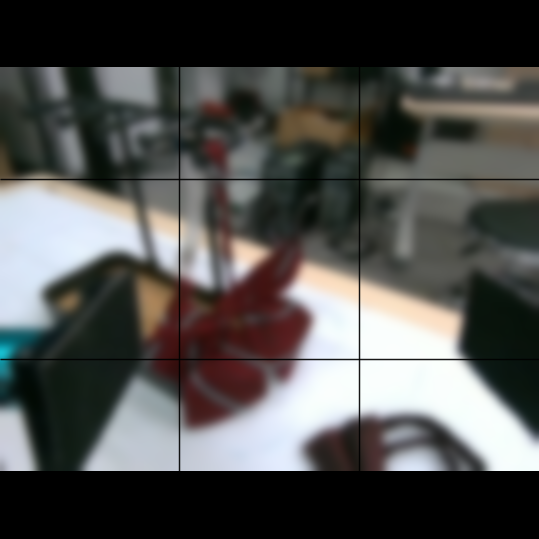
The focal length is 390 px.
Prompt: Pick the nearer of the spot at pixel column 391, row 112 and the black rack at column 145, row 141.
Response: The black rack at column 145, row 141

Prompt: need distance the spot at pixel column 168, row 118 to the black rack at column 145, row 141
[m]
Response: 0.05 m

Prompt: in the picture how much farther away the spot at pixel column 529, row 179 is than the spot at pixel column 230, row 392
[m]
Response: 1.34 m

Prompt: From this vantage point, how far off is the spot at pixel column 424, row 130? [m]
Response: 1.57 m

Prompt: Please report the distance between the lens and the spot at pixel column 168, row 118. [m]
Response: 0.29 m

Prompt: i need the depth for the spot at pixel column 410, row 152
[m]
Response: 2.64 m

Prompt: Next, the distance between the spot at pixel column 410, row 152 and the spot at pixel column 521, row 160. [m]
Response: 1.13 m

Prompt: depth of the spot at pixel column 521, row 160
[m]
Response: 1.56 m

